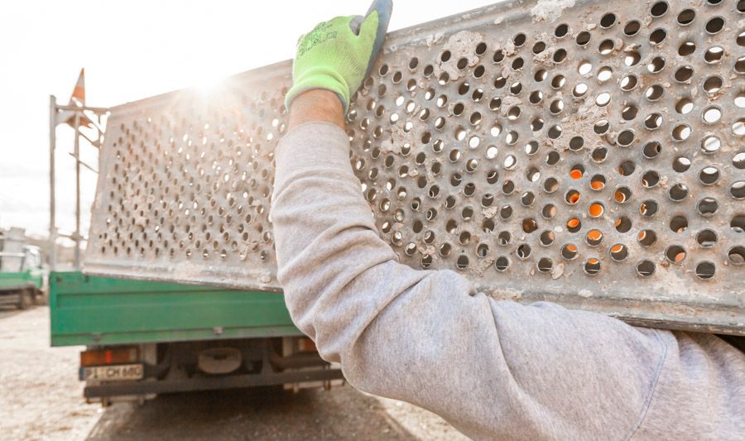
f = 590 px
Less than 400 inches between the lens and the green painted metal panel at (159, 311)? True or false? True.
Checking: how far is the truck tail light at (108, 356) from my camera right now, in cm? 489.8 centimeters.
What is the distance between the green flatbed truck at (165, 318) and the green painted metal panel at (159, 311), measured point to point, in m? 0.077 meters.
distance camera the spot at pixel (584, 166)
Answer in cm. 209.9 centimeters.
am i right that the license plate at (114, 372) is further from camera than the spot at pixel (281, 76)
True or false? True.
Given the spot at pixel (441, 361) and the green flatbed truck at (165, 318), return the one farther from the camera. The green flatbed truck at (165, 318).
